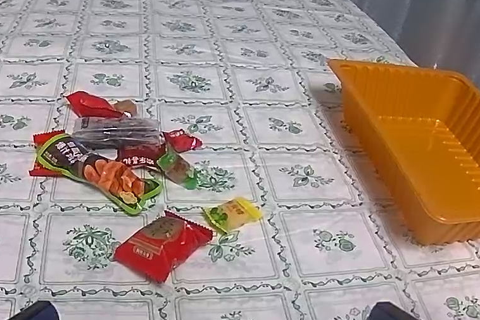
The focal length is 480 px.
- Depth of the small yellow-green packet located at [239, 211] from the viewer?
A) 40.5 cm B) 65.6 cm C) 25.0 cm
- A) 40.5 cm
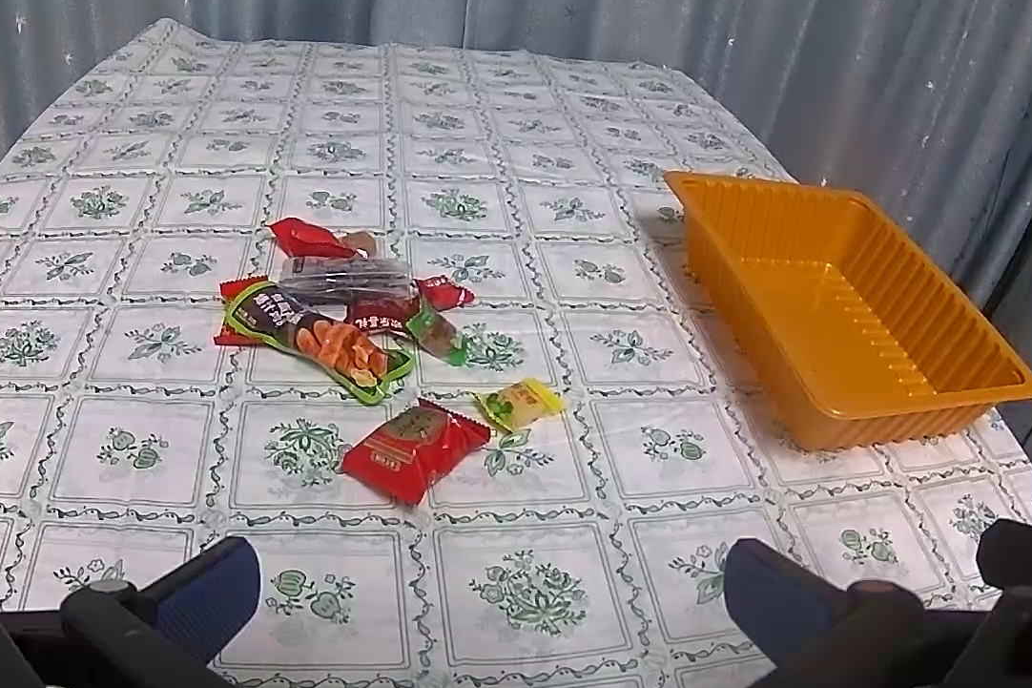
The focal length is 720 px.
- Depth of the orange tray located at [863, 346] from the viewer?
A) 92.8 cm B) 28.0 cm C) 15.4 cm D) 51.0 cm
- D) 51.0 cm
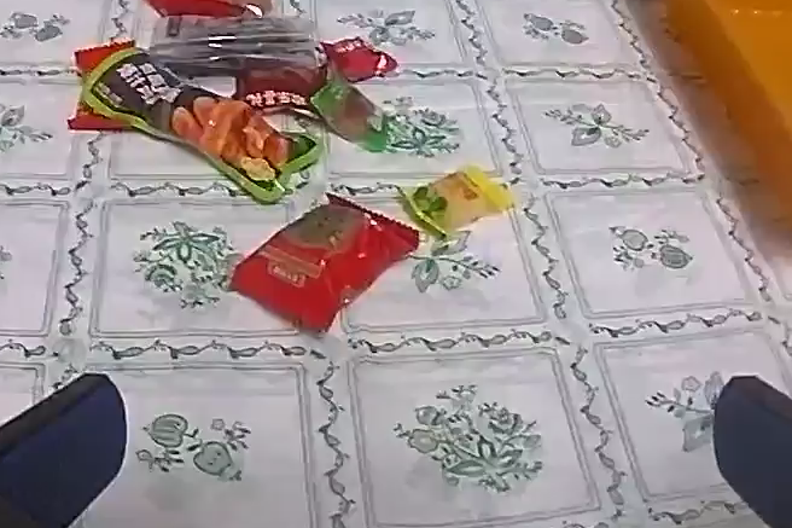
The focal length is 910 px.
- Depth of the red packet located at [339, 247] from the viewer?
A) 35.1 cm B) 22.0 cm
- A) 35.1 cm
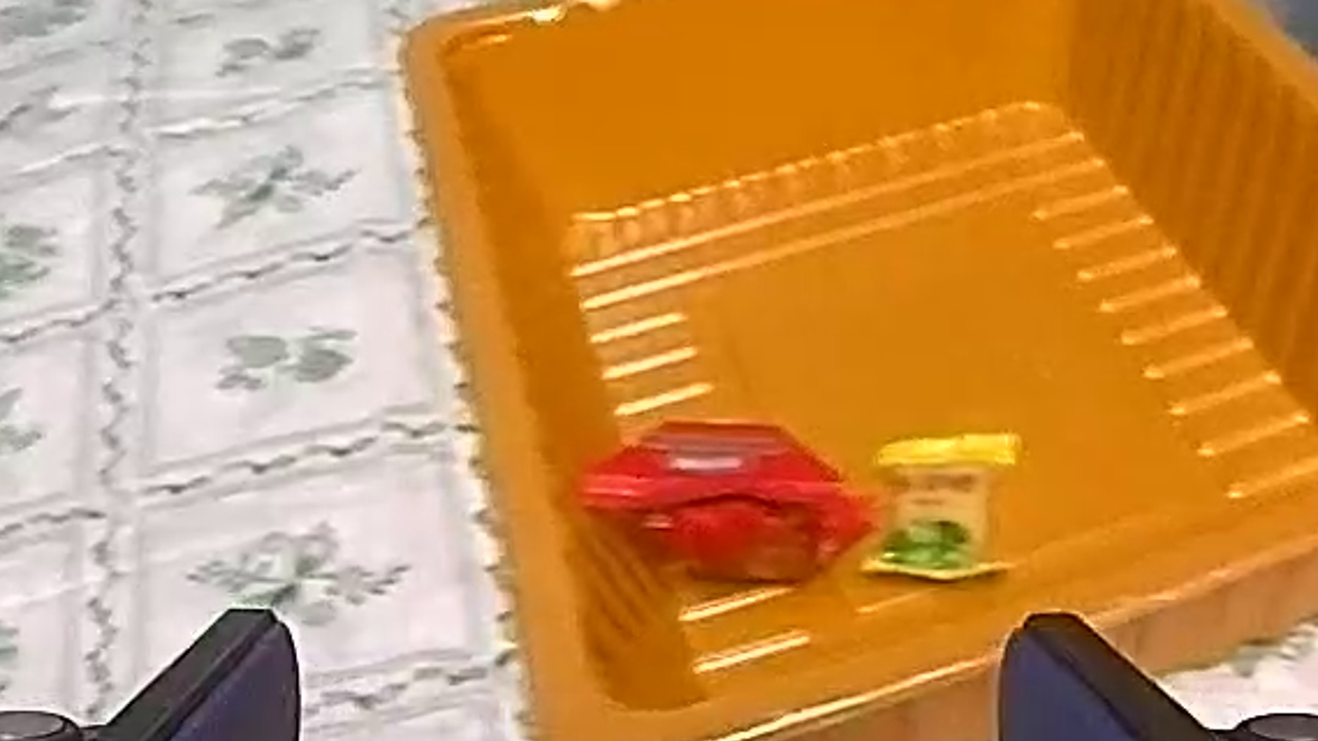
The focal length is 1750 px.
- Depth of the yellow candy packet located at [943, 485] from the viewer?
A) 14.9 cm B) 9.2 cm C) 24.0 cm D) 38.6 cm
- D) 38.6 cm
